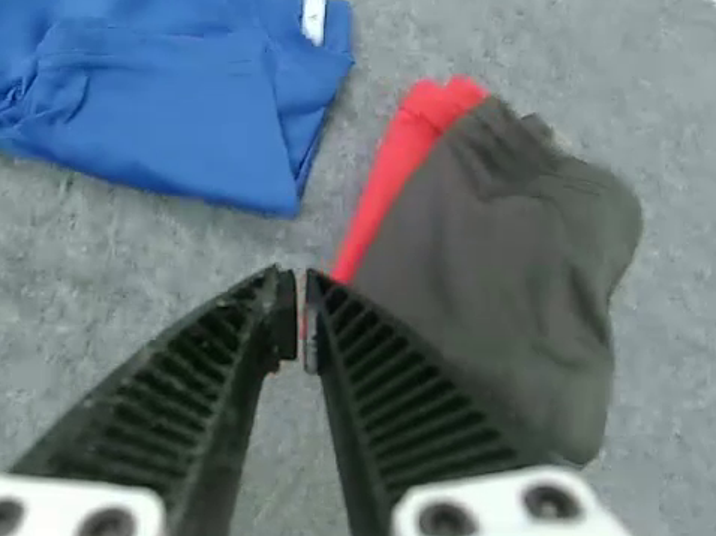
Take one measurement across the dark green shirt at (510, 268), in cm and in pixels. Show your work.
Physical span ≈ 14.6 cm
Edge pixels: (401, 189), (611, 342)
Span in the image = √((611 - 401)² + (342 - 189)²) = 260 px
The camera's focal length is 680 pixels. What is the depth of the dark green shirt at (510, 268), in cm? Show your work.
Distance = focal length × physical span / span in the image = 680 × 14.6 / 260 = 38.2 cm
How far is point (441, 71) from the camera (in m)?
0.43
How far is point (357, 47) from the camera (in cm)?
40.5
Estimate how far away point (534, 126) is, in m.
0.40
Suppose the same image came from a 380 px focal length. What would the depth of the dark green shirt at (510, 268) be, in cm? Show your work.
Distance = focal length × physical span / span in the image = 380 × 14.6 / 260 = 21.3 cm
